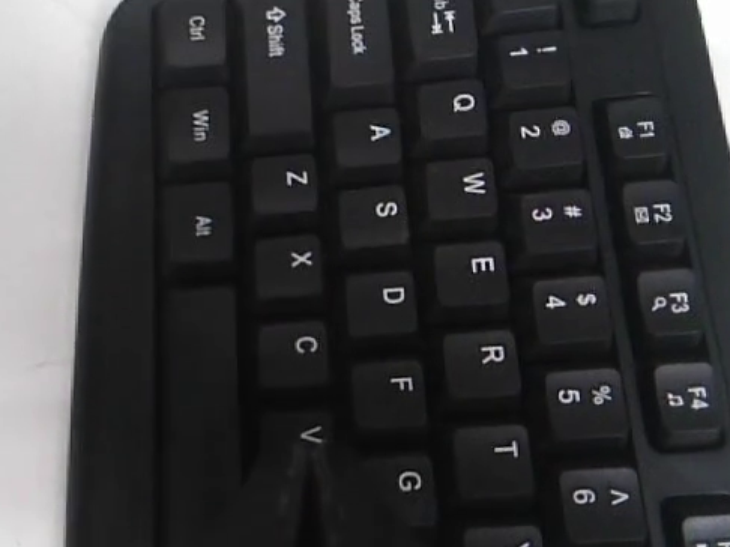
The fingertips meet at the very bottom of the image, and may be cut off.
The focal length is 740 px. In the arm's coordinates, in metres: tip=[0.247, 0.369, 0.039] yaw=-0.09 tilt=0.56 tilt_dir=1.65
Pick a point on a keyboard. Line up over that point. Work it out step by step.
Keyboard: at (479, 268)
Where the gripper would land: (315, 527)
Offset right in the image ≈ 0.033 m
Offset up in the image ≈ 0.052 m
Image right, in the arm's axes = (cos(yaw), sin(yaw)) = (cos(-0.09), sin(-0.09)) = (0.996, -0.090)
Image up, in the arm's axes = (-sin(yaw), cos(yaw)) = (0.090, 0.996)
Move = offset right × image right + offset up × image up = 0.033 × (0.996, -0.090) + 0.052 × (0.090, 0.996) = (0.038, 0.049) m
New position = tip + move = (0.247, 0.369) + (0.038, 0.049) = (0.285, 0.418) m
Distance to move = √(0.038² + 0.049²) = 0.062 m
Lined up already (within 0.02 m)? 0.062 ≥ 0.02, so no
